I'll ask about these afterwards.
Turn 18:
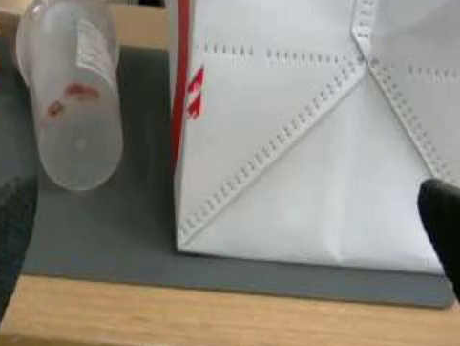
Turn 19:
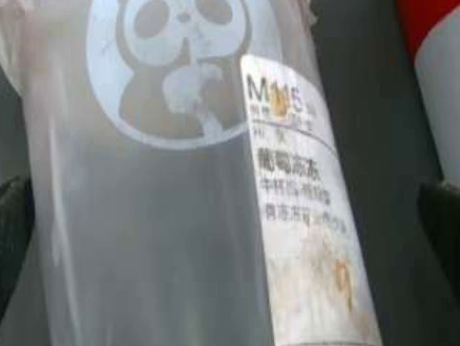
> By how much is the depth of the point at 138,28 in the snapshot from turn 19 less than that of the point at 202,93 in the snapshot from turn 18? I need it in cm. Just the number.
15.7
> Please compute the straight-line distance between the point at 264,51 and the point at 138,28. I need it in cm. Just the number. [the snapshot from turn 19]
2.4
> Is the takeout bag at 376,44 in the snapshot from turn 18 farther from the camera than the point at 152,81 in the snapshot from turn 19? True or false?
True
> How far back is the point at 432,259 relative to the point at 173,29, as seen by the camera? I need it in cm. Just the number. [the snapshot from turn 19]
8.4
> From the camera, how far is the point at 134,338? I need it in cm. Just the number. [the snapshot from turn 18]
22.5
